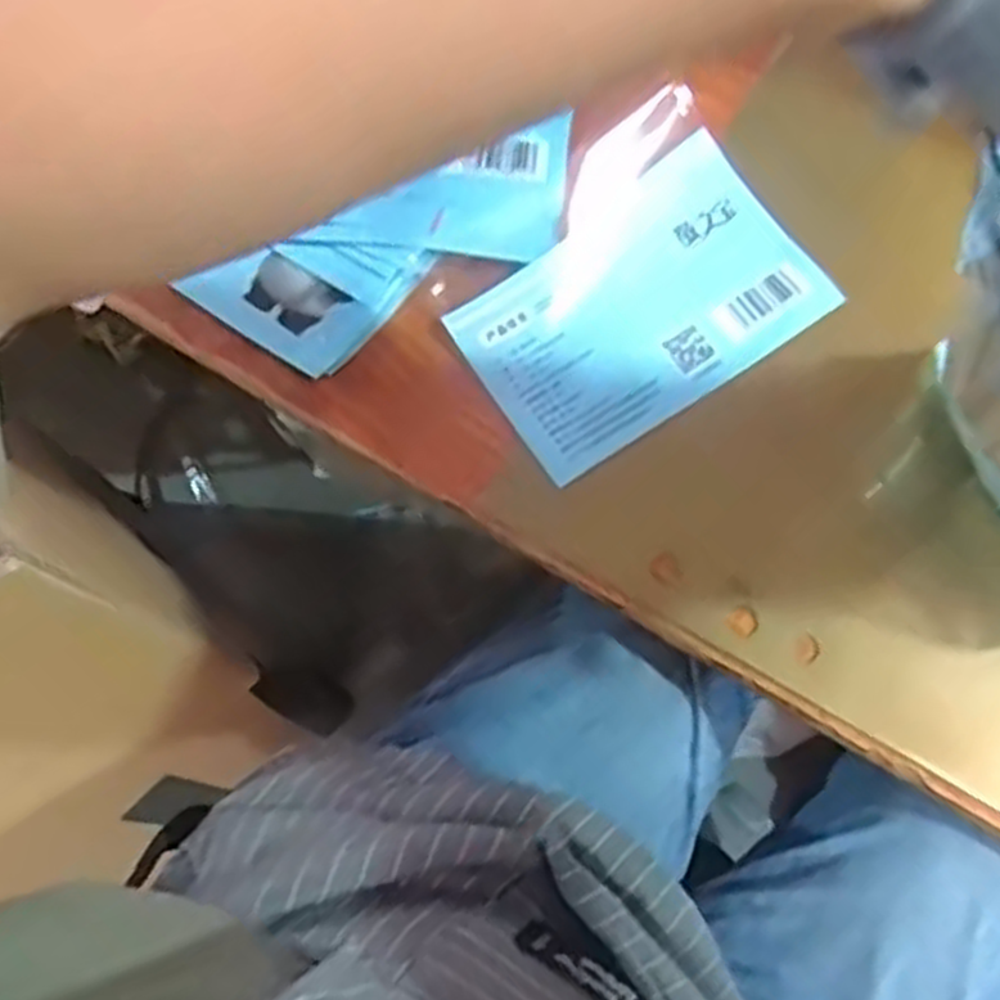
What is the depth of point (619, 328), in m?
0.546
